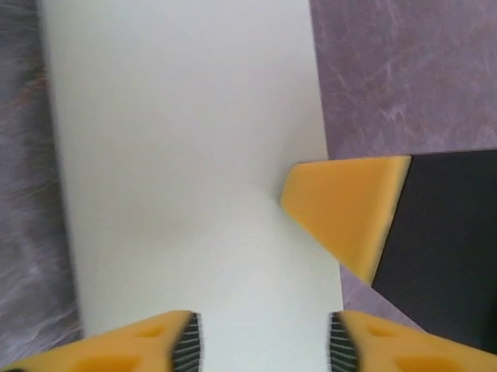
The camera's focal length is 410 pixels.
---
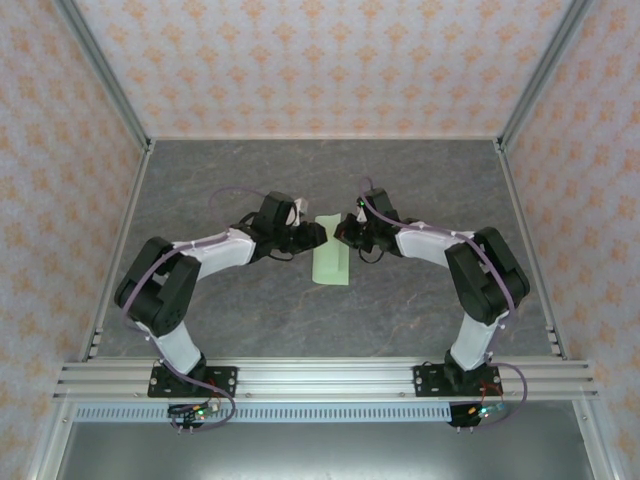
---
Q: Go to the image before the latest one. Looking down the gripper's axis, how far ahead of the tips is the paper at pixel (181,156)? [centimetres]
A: 7.3
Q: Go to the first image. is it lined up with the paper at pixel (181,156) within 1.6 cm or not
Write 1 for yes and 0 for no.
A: 0
